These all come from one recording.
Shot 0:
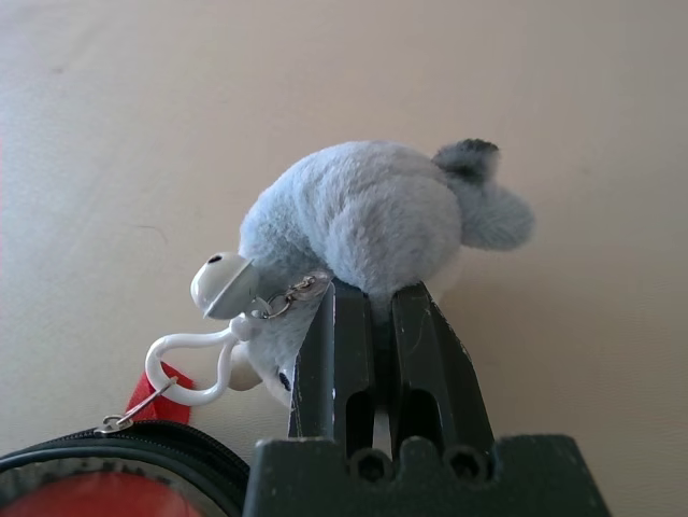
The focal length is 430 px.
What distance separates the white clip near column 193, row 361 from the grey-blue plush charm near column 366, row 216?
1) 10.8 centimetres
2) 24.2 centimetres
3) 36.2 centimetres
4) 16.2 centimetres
1)
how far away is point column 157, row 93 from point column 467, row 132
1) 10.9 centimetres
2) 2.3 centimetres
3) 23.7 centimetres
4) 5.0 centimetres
3)
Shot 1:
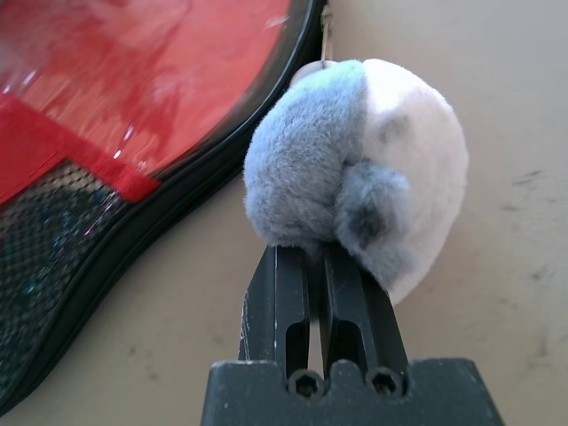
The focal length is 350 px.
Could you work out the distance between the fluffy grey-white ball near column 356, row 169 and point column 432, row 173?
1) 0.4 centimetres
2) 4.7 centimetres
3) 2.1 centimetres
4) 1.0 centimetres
3)
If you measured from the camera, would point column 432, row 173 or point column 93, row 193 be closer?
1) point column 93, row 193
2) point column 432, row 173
2)
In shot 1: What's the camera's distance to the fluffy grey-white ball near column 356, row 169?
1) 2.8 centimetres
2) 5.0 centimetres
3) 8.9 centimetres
3)
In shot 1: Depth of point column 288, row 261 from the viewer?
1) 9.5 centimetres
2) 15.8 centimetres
1)
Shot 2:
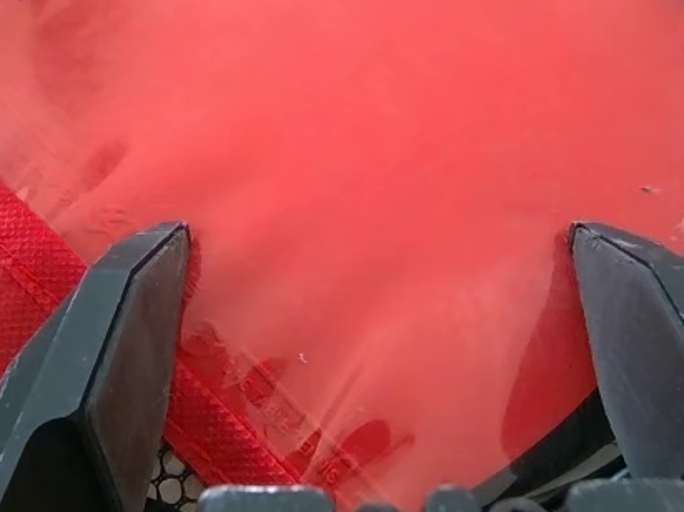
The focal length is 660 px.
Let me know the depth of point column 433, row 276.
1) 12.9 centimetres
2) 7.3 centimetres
1)
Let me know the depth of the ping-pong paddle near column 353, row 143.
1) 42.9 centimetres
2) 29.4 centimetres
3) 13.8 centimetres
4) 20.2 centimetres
3)
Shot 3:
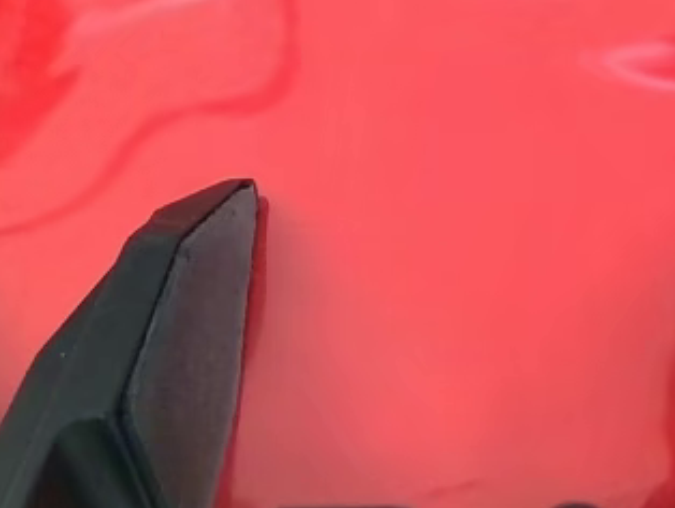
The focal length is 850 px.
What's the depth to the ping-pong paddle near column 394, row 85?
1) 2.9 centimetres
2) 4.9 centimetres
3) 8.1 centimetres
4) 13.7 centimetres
4)
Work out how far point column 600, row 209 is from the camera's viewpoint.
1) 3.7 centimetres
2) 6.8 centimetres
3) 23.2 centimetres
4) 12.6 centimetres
4)
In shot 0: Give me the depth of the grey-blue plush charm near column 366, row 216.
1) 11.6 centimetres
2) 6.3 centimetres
1)
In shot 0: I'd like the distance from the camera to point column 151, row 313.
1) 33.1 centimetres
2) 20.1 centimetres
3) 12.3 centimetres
2)
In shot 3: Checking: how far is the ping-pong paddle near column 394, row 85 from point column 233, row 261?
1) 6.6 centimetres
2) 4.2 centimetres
2)
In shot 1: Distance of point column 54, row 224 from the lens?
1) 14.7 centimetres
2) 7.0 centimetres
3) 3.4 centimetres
1)
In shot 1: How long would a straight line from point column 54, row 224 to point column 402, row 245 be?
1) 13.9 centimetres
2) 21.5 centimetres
1)
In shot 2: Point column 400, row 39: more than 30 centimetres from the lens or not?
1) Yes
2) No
2)
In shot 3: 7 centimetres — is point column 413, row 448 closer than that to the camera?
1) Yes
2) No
2)
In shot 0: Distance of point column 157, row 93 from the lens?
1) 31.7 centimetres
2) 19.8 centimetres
1)
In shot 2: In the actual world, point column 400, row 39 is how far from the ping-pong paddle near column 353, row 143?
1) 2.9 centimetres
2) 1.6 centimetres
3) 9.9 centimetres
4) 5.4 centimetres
1)
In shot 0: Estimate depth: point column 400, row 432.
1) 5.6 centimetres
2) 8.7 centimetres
2)
